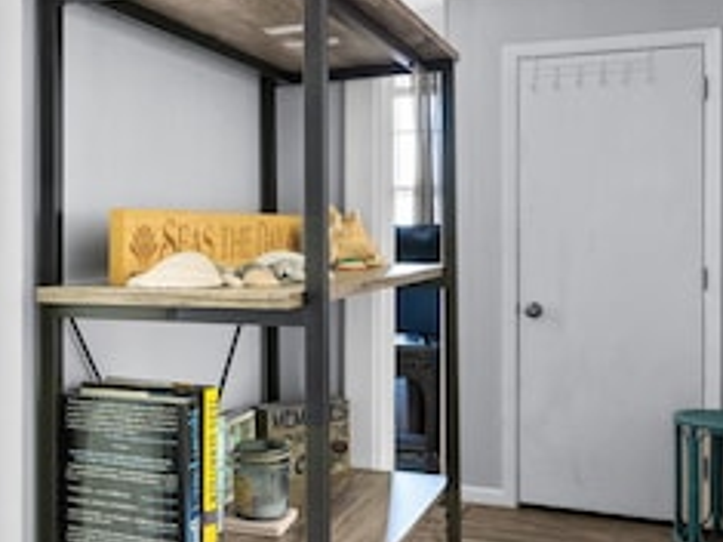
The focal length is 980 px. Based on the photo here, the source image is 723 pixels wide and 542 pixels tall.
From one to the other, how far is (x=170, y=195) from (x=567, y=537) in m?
3.19

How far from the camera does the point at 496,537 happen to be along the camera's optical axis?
4.19 meters

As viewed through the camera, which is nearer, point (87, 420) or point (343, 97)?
point (87, 420)

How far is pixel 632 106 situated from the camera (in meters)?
4.51

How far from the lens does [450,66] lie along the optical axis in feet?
6.20

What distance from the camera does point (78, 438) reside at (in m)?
1.14

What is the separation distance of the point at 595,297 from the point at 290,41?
319cm

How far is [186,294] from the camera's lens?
41.8 inches

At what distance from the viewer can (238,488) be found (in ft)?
4.89

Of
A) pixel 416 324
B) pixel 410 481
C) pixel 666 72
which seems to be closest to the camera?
pixel 410 481

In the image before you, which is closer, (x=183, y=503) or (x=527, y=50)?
(x=183, y=503)

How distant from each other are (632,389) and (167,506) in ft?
12.1

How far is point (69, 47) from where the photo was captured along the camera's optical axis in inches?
47.6

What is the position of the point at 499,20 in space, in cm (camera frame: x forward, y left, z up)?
(461, -58, 112)

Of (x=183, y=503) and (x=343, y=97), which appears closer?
(x=183, y=503)

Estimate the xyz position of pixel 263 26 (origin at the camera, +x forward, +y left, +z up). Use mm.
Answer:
(1486, 153, 372)

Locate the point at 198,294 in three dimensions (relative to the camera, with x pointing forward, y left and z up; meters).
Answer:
(1.06, 0.18, -0.03)

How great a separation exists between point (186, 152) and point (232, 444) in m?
0.47

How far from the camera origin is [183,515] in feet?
3.61

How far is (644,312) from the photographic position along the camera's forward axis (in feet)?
14.9

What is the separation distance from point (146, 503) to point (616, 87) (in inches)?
149

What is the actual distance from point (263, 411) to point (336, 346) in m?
0.33

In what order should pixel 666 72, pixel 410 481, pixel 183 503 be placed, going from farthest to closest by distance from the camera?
pixel 666 72 > pixel 410 481 > pixel 183 503
